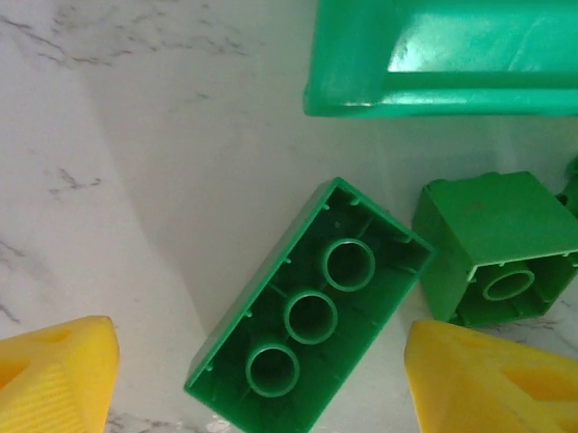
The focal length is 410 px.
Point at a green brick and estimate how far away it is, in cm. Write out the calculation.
Location: (283, 350)
Edge pixels: (231, 422), (383, 210)
Size in the image = √((383 - 231)² + (422 - 210)²) = 261 px
Physical size ≈ 6.3 cm
Distance = focal length · physical size / size in the image = 410 · 6.3 / 261 = 9.9 cm
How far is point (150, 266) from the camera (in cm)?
12.0
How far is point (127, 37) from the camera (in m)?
0.119
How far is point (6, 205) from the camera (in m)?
0.117
